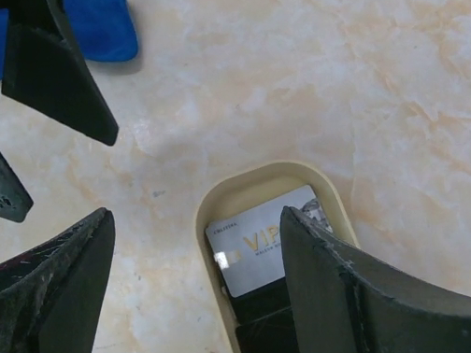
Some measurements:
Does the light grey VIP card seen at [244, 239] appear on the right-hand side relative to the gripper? yep
